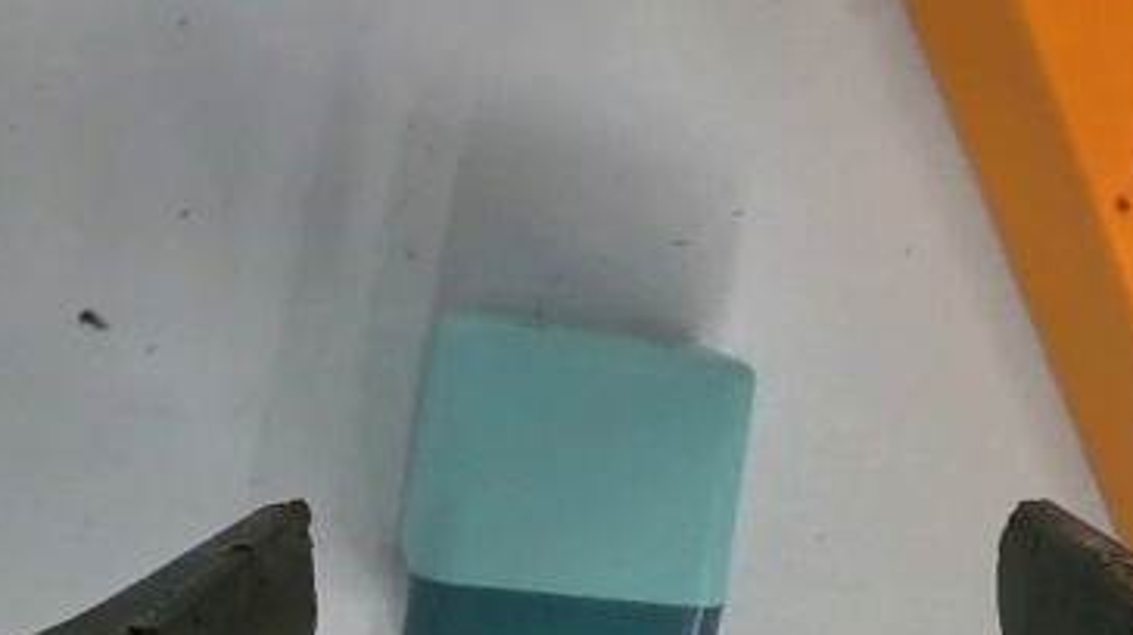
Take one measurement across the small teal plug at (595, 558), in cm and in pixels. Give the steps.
True size ≈ 4.1 cm
Edge pixels: (404, 532), (728, 577)
Size in the image = √((728 − 404)² + (577 − 532)²) = 327 px
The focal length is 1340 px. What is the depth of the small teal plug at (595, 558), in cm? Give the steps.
Distance from the camera = focal length × true size ÷ size in the image = 1340 × 4.1 ÷ 327 = 16.8 cm
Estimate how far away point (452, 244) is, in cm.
18.2
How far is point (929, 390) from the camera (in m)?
0.205
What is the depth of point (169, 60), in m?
0.169
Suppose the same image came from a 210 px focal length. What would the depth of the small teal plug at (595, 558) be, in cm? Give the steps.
Distance from the camera = focal length × true size ÷ size in the image = 210 × 4.1 ÷ 327 = 2.6 cm
